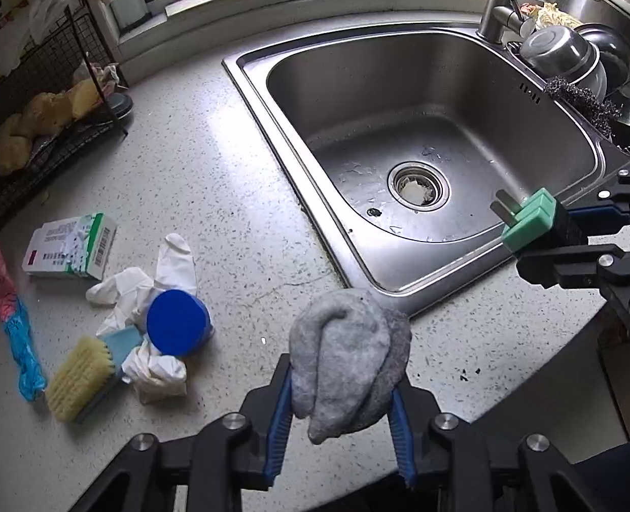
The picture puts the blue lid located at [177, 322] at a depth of 0.19 metres.
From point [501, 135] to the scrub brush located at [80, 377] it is 0.64 metres.
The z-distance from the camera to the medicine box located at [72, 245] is 0.23 metres.
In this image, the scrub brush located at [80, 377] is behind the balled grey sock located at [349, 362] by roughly 0.08 metres.
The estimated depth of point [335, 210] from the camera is 0.23 metres.
